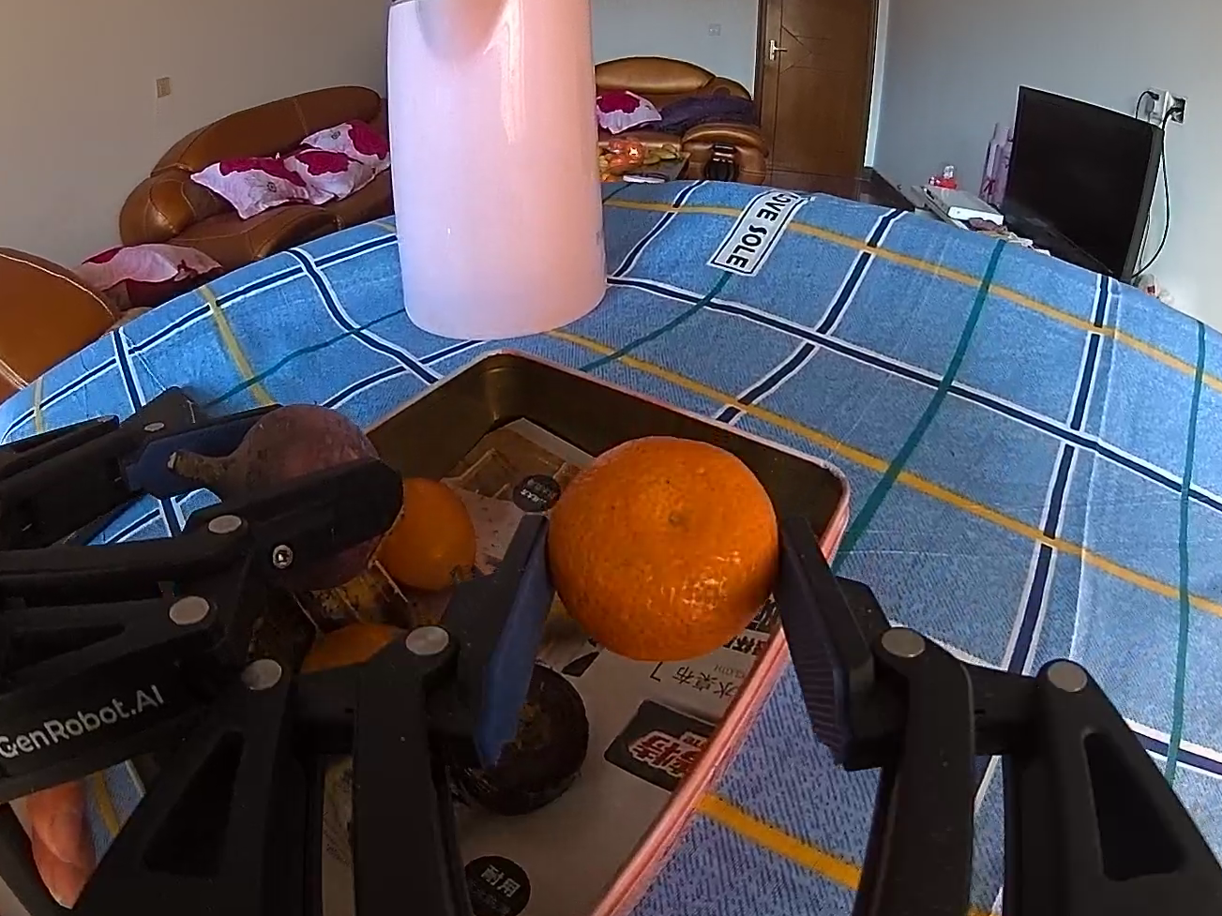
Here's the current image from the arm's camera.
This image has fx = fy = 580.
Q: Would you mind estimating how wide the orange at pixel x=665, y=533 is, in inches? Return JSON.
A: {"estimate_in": 1.7}
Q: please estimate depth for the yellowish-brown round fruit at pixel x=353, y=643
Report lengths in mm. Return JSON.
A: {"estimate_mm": 128}
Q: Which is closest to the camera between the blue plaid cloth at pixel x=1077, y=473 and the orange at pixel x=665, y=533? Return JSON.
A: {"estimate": "orange"}
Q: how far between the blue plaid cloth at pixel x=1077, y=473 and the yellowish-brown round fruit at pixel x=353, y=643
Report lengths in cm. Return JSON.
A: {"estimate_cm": 30.5}
